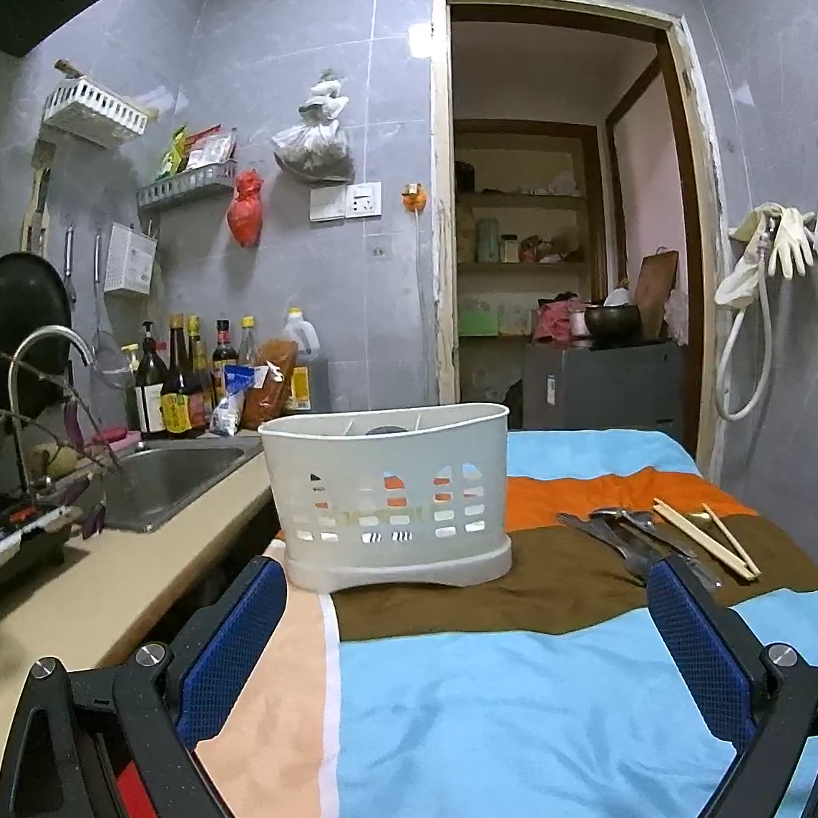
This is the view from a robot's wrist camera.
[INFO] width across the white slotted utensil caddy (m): 0.17
